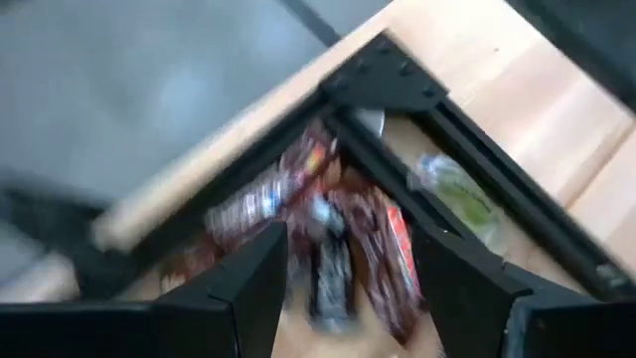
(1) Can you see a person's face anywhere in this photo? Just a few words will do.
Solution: No, no face visible.
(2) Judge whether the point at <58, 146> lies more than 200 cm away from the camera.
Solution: No
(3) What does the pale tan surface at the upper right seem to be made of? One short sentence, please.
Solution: It seems to be made of light-coloured wood.
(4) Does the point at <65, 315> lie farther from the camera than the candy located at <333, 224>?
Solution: No
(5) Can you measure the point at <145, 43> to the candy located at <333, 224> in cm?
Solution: 130.9 cm
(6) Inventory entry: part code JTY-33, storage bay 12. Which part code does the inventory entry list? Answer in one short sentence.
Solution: The part code listed is JTY-33.
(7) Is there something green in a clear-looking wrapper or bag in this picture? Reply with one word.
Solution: Yes
